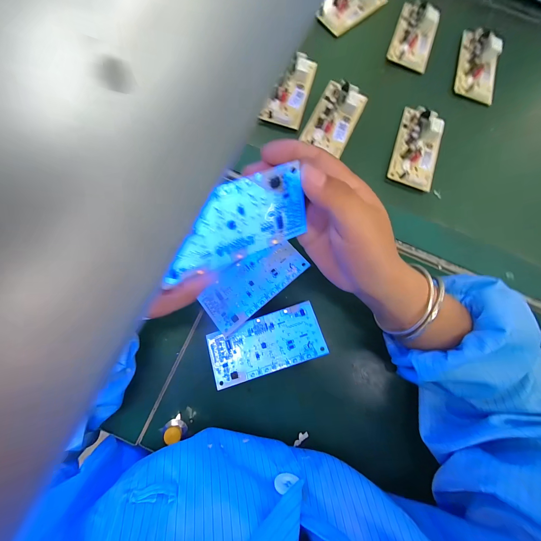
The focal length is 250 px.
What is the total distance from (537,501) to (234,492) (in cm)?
19.8

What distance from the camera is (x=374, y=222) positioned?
0.149 m

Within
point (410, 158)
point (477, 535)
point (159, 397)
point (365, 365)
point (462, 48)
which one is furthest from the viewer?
point (462, 48)

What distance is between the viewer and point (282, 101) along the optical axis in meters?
0.329

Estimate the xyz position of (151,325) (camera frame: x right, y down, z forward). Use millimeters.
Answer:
(-125, 58, 263)

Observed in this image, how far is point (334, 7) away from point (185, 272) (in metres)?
0.452

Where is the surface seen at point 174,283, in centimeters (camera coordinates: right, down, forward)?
(-6.8, 0.9, 17.6)

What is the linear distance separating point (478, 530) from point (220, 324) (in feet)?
0.834

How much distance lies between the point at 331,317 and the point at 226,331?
12.5cm

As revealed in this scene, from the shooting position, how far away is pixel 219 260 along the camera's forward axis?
183mm

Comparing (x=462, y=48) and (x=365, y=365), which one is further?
(x=462, y=48)

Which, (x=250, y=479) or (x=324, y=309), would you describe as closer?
(x=250, y=479)

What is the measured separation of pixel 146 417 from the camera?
25.4 centimetres

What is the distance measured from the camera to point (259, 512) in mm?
160

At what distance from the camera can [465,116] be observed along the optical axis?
1.794 feet

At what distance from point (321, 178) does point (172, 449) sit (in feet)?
0.738

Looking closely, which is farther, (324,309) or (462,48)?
(462,48)

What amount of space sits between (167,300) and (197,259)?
0.037m

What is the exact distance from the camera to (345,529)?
174 millimetres

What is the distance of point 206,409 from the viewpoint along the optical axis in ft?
0.848

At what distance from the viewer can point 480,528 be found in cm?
18.1

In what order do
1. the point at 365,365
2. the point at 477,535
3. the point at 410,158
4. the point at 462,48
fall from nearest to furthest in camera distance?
the point at 477,535
the point at 365,365
the point at 410,158
the point at 462,48

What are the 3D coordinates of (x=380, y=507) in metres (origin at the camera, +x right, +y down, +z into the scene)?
(0.078, 0.168, 0.177)
